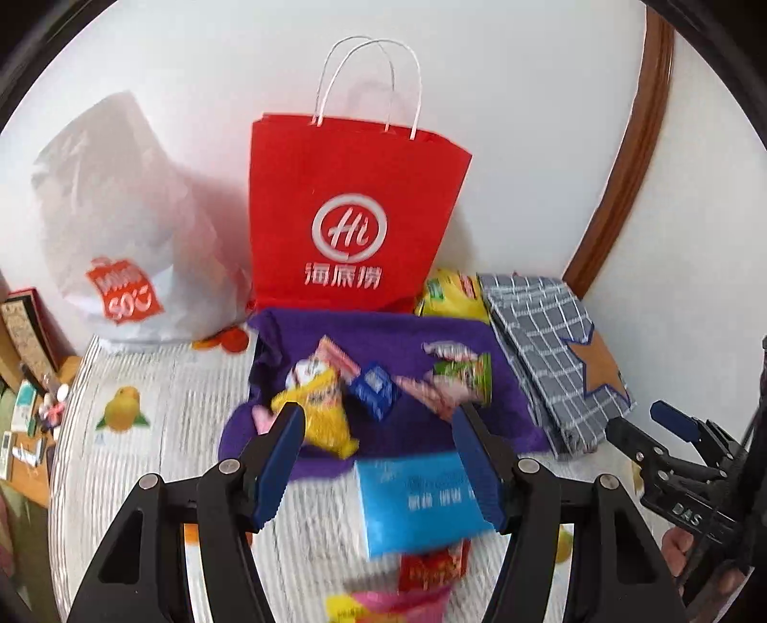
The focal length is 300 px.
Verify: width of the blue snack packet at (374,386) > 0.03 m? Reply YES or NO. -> YES
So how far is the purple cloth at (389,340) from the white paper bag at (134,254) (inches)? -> 13.3 in
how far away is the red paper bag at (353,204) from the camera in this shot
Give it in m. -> 0.291 m
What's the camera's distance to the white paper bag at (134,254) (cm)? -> 20.5 cm
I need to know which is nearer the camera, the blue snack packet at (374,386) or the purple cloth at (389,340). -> the blue snack packet
